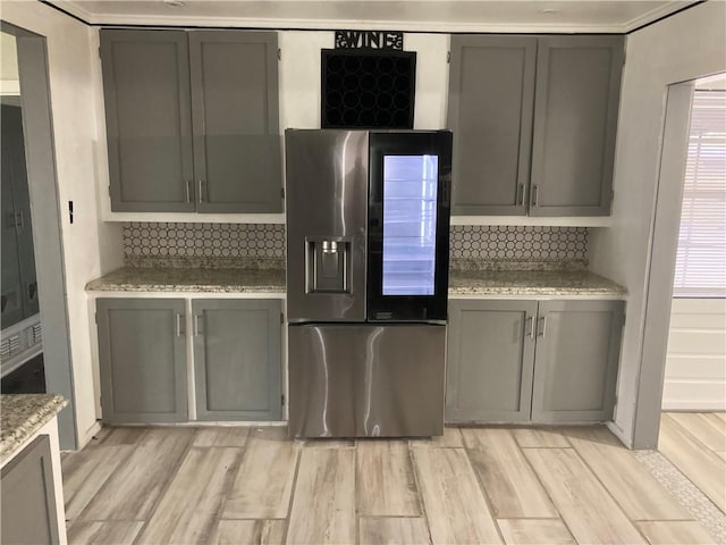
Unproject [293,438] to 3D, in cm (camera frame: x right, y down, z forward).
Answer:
(-39, 94, 307)

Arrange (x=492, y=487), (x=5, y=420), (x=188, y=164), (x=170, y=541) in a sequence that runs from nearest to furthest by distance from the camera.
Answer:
(x=5, y=420), (x=170, y=541), (x=492, y=487), (x=188, y=164)

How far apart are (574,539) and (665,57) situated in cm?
231

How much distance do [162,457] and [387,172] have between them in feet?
6.28

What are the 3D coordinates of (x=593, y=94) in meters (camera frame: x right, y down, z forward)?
(1.32, -1.02, 3.11)

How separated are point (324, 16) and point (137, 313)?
1.93 metres

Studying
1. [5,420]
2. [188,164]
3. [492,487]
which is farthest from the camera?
[188,164]

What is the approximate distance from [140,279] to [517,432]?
2.37m

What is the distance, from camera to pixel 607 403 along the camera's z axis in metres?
3.21

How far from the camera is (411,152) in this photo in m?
2.73

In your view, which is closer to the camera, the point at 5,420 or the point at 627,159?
the point at 5,420

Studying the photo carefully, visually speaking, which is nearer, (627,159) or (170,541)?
(170,541)

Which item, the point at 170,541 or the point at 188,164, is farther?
the point at 188,164

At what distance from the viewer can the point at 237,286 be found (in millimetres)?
3018

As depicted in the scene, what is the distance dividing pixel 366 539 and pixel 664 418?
87.7 inches

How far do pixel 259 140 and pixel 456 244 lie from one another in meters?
1.43

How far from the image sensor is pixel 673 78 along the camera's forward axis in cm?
263

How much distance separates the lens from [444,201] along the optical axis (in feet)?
9.09

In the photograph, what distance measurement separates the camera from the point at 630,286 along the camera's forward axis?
3029 millimetres

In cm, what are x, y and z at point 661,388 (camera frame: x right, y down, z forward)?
(163, 63, 296)

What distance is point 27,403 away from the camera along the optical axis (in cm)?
148

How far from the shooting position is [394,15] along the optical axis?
291 centimetres

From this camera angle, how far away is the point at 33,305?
4262mm
